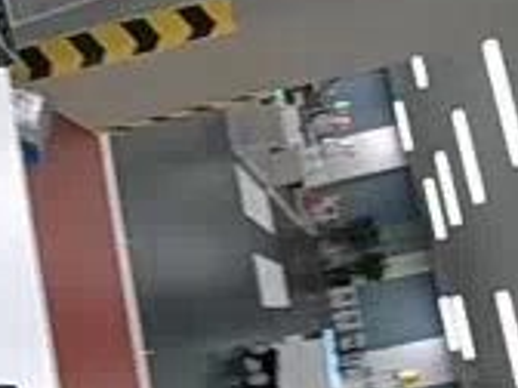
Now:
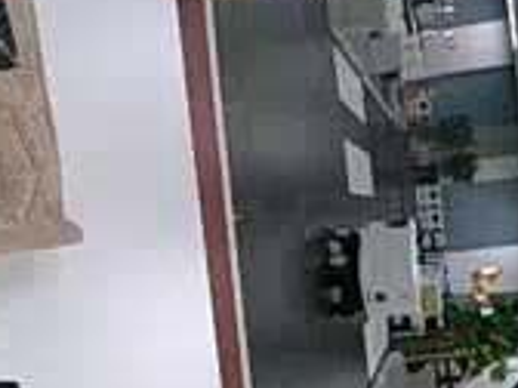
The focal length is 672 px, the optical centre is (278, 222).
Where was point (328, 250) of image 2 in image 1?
[245, 370]
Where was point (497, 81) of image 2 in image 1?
[397, 182]
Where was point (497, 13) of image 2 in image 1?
[389, 121]
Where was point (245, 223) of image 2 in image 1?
[157, 356]
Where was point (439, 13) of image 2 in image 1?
[335, 123]
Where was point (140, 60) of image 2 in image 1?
out of view
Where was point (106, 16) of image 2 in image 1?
out of view
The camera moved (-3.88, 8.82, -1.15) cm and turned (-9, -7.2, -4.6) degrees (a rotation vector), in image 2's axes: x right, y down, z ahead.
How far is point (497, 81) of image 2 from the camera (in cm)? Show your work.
Match in image 1: (397, 182)
Lens distortion: small
Corrected for the turn = (397, 182) rotated by (9, 7.2, 4.6) degrees = (498, 85)
Disparity in y = 85 - 81 = 4 px, too small to triangulate
Depth ~ 1002.9 cm
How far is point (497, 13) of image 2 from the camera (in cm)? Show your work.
Match in image 1: (389, 121)
Lens distortion: small
Corrected for the turn = (389, 121) rotated by (9, 7.2, 4.6) degrees = (497, 18)
Disparity in y = 18 - 13 = 5 px, too small to triangulate
Depth ~ 987.7 cm
